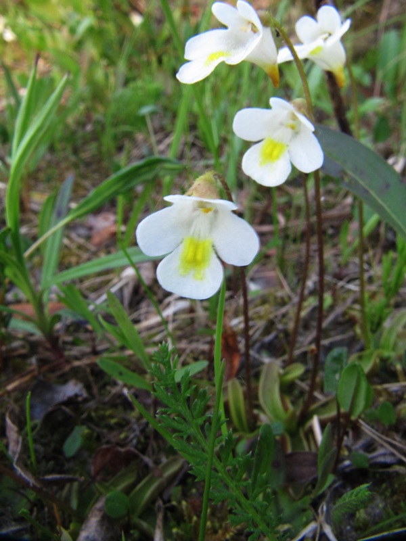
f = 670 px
How long is the green stem located at (x=319, y=222), measured along its longest visible side? In cm, please. Reply in plain English.
I'd guess 4.9 cm.
Need depth of the green stem located at (x=319, y=222) from the camera. In cm, please. Reply in plain English.
Maybe 8.3 cm.
Please report the distance between the lens and the dry brown leaf located at (x=230, y=350). In cm, please. Reply in plain English.
That's 9.6 cm.
What's the range from the camera to the narrow green leaf located at (x=27, y=151)? In cm, please. Reply in plain English.
10.2 cm, roughly.
From the camera, how far is the flower petal located at (x=199, y=199)? In cm, please. Reply in plain English.
Its depth is about 7.0 cm.
